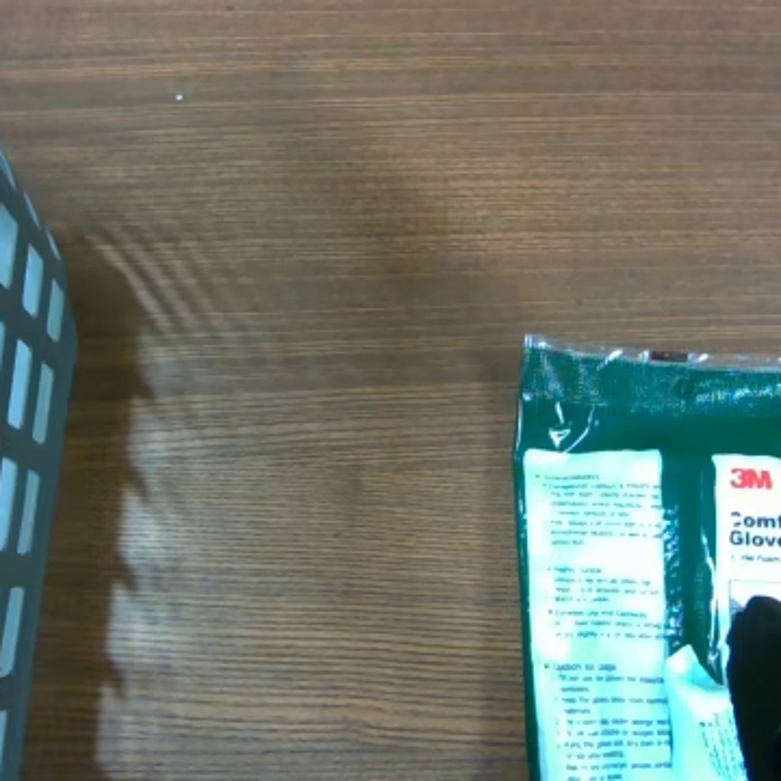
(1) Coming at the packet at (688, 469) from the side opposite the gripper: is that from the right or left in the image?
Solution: Right
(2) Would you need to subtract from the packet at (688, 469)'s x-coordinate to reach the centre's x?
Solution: Yes
